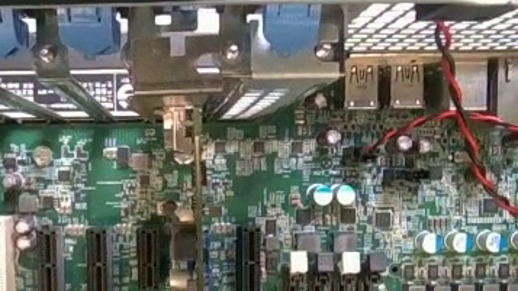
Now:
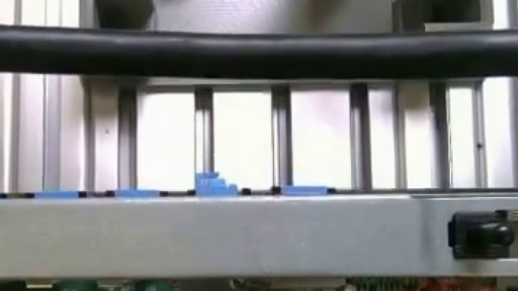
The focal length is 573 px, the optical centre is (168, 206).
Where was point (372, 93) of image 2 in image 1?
out of view
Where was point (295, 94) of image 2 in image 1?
out of view
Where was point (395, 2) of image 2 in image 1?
out of view
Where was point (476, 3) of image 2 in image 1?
out of view
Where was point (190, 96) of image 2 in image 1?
out of view
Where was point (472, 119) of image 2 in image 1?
out of view
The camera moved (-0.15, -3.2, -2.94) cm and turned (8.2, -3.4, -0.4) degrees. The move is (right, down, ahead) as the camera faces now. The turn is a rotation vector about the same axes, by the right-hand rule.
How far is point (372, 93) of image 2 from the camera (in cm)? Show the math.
Same point in image 1: out of view, so can't triangulate
Depth: about 29.3 cm
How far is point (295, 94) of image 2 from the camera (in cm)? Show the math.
Same point in image 1: out of view, so can't triangulate
Depth: about 29.4 cm
